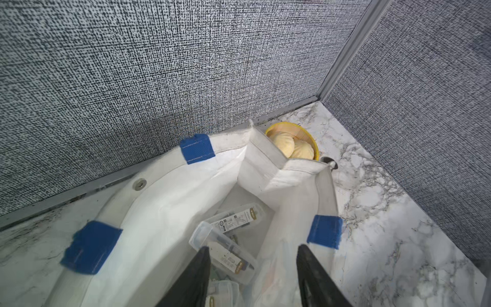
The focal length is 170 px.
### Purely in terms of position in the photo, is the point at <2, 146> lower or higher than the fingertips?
Higher.

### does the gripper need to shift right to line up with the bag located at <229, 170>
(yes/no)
No.

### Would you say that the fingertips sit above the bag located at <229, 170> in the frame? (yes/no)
No.

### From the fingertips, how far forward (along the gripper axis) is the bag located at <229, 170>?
189 millimetres.

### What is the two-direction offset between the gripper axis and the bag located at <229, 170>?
36 millimetres left / 64 millimetres down.

